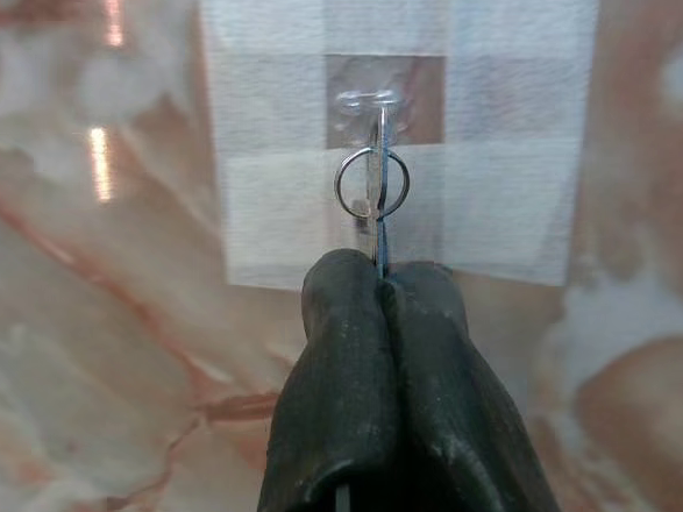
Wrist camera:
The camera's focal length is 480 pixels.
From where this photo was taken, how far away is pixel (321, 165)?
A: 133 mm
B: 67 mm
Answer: A: 133 mm
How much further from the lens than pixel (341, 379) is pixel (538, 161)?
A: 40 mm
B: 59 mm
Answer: B: 59 mm
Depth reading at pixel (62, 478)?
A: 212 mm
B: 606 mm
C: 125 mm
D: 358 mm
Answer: A: 212 mm
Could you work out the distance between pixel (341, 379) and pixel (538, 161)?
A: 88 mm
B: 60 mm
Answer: A: 88 mm
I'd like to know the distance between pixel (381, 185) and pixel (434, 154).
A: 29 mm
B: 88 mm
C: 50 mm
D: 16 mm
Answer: D: 16 mm
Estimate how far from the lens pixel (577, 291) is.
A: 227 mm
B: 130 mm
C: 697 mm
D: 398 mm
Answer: B: 130 mm
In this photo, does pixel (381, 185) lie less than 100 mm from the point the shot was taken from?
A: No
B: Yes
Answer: A: No
